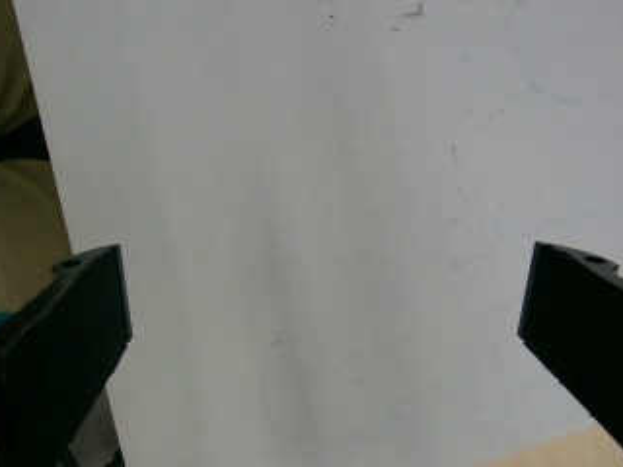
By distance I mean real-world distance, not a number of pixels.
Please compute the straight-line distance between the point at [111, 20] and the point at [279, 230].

Roughly 16.5cm.

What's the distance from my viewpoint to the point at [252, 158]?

Approximately 25.3cm.

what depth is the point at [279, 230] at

25.1cm from the camera.

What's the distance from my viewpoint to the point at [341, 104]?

It's 26.4cm away.

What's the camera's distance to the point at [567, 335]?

It's 8.9cm away.

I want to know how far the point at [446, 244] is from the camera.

I'd say 26.5cm.

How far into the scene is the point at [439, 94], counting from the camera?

Depth: 27.4cm.

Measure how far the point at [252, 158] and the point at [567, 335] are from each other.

Straight line: 19.7cm.

